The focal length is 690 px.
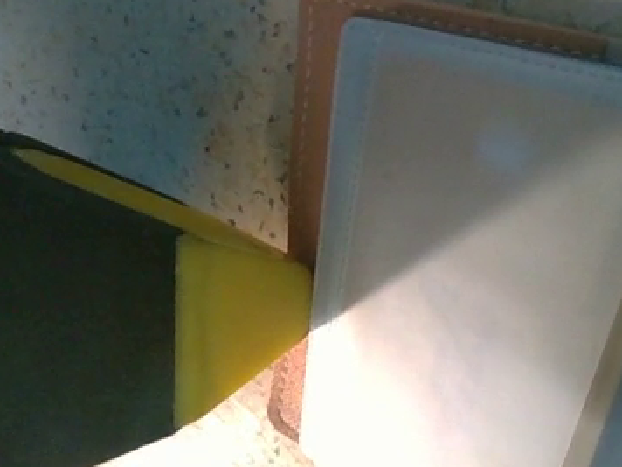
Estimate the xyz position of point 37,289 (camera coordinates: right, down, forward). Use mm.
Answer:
(-43, 9, 111)

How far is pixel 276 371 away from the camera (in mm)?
167

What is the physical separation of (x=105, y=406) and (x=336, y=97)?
0.220 ft

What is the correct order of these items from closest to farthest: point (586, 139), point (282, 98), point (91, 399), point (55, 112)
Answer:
1. point (586, 139)
2. point (91, 399)
3. point (282, 98)
4. point (55, 112)

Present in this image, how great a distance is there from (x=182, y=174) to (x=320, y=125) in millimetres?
51

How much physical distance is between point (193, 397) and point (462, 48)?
0.074 metres

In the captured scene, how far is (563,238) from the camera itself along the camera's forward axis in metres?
0.100

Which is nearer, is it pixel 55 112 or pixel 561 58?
pixel 561 58

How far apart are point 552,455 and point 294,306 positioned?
0.190 feet

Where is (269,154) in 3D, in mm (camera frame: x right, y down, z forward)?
(-9, -17, 155)

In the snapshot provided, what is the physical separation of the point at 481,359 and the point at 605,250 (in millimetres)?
30

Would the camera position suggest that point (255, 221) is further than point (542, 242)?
Yes

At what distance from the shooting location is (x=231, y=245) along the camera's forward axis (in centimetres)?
12.5

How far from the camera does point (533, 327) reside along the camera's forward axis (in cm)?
10.6

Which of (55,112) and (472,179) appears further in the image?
(55,112)

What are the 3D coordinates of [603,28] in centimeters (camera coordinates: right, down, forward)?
(4.4, -3.1, 10.1)

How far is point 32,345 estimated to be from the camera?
113 mm

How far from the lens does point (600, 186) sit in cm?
9.4

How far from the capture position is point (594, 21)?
102 millimetres

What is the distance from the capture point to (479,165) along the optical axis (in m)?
0.107

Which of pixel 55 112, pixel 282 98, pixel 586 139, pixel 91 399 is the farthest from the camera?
pixel 55 112

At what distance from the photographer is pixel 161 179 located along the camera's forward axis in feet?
0.602
